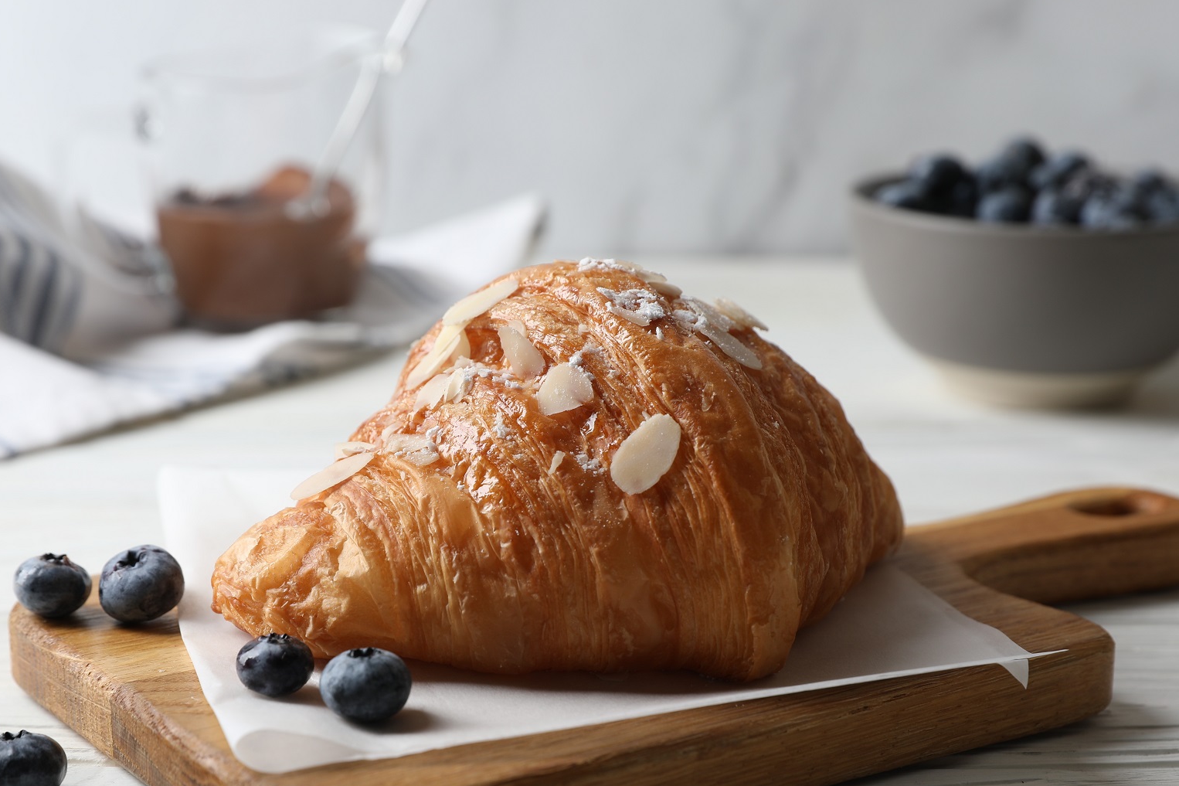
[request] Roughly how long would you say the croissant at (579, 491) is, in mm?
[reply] 129 mm
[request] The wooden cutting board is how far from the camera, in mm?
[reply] 433 mm
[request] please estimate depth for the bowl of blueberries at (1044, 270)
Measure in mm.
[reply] 678 mm
